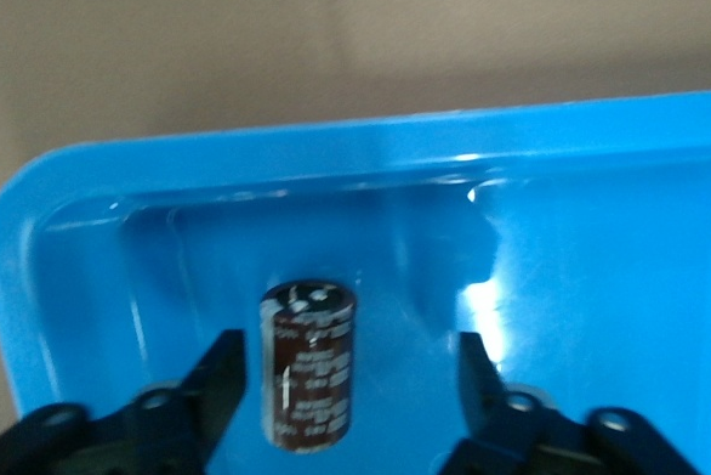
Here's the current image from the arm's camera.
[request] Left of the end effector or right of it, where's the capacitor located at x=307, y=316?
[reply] left
